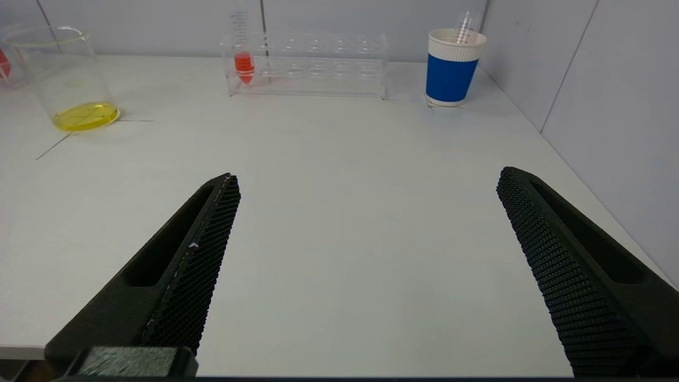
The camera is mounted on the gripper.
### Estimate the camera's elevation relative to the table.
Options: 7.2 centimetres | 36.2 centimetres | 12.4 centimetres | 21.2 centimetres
21.2 centimetres

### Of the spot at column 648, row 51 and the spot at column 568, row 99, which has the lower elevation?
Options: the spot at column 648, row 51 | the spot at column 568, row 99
the spot at column 568, row 99

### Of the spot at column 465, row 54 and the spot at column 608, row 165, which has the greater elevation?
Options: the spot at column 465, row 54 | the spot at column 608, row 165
the spot at column 465, row 54

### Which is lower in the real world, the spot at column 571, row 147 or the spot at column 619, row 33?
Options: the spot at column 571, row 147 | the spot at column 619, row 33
the spot at column 571, row 147

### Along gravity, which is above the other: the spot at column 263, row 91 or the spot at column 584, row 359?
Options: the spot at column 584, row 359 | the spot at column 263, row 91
the spot at column 584, row 359

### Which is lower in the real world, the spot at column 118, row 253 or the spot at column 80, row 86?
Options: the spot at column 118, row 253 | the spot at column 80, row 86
the spot at column 118, row 253

